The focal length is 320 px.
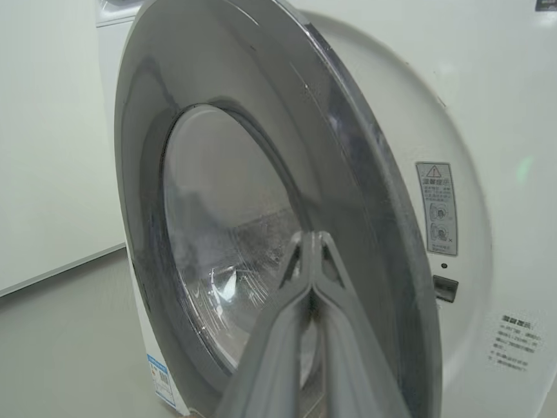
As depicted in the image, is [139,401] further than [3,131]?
No

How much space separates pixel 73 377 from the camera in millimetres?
735

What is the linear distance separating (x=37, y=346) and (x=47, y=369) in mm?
118

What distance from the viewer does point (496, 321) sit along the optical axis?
0.23 meters

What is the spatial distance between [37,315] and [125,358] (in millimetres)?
406

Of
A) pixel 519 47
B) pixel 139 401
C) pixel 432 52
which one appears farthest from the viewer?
pixel 139 401

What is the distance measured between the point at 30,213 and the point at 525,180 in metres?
1.14

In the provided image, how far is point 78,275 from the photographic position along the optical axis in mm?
1228

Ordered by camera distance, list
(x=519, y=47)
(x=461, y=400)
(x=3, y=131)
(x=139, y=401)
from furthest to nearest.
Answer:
(x=3, y=131) → (x=139, y=401) → (x=461, y=400) → (x=519, y=47)

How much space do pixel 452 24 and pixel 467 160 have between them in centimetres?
8.9

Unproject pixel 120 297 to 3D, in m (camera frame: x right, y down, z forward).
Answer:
(-0.533, 0.298, 1.064)

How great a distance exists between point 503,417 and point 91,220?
1152 mm

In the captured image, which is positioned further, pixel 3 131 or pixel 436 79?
pixel 3 131

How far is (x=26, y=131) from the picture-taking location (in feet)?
2.94

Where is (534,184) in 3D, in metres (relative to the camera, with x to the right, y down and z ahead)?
(0.167, -0.016, 0.195)

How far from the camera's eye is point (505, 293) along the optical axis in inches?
8.83

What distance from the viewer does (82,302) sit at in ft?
3.43

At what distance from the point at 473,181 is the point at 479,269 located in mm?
71

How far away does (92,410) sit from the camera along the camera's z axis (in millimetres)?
642

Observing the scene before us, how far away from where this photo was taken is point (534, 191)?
0.20m

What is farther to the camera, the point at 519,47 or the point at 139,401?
the point at 139,401

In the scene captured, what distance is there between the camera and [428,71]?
216 millimetres

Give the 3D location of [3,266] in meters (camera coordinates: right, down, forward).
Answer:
(-0.767, 0.161, 0.891)
